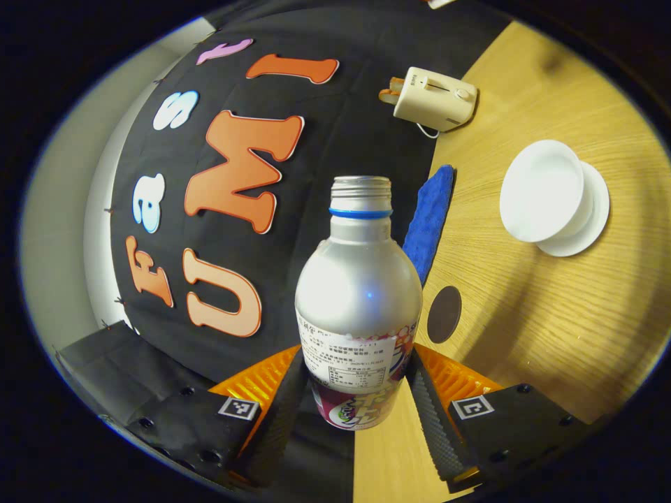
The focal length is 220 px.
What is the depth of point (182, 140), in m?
0.491
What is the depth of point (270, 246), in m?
0.533
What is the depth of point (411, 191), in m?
0.545
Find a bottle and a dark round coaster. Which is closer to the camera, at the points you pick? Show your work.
Bottle: at (359, 290), depth ≈ 8.5 cm
Dark round coaster: at (443, 320), depth ≈ 27.0 cm
Depths: 8.5 < 27.0
Answer: bottle
